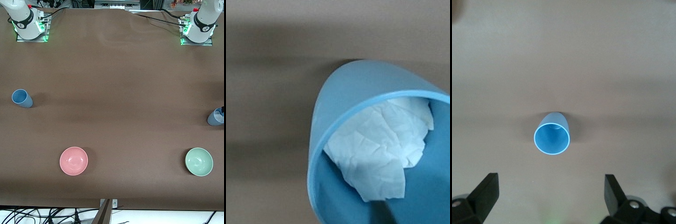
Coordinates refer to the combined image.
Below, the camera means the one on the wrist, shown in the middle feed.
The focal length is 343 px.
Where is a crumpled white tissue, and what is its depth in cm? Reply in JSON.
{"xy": [379, 144], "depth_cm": 19.2}
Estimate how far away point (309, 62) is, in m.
0.232
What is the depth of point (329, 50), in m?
0.230
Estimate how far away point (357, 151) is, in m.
0.190
